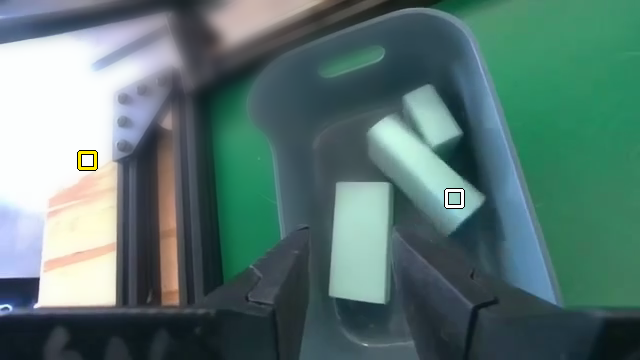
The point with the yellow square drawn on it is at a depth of 279 millimetres.
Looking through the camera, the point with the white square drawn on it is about 133 millimetres away.
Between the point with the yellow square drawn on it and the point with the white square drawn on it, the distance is 298 millimetres.
